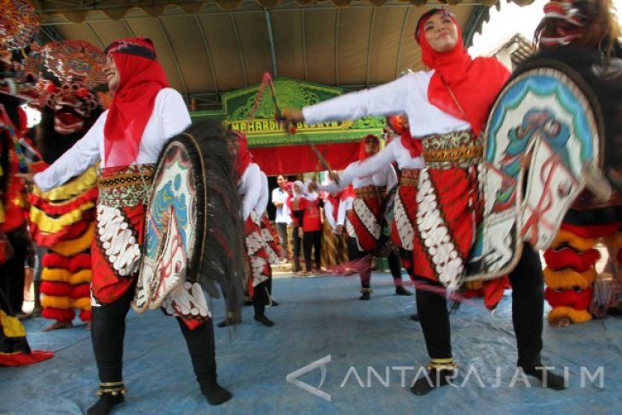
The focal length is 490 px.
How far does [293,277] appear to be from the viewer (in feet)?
27.6

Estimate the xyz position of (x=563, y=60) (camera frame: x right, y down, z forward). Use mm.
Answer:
(898, -524, 1752)

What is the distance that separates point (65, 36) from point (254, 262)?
648cm

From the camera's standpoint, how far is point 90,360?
3174 mm

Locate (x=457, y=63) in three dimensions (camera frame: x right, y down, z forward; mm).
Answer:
(676, -666, 2279)

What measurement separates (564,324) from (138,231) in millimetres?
2835

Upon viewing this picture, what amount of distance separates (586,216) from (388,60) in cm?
722

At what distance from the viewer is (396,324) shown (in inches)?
151

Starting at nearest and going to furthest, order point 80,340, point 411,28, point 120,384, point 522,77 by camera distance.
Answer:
1. point 522,77
2. point 120,384
3. point 80,340
4. point 411,28

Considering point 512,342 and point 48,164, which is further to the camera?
point 48,164

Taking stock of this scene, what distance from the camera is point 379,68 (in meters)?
9.96

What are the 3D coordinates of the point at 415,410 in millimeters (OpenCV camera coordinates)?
(434, 843, 2049)

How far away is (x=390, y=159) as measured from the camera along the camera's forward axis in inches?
123

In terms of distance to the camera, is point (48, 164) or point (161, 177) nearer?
point (161, 177)

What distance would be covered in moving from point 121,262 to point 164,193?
37cm

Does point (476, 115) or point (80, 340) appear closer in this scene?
point (476, 115)

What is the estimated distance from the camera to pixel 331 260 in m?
8.94

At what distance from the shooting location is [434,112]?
7.47ft

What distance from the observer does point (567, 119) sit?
1.71m

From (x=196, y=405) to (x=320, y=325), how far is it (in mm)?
1808

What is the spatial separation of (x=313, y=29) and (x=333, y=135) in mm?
1998

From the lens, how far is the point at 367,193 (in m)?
4.68

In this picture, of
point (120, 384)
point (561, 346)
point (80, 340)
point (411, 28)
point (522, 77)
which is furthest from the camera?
point (411, 28)
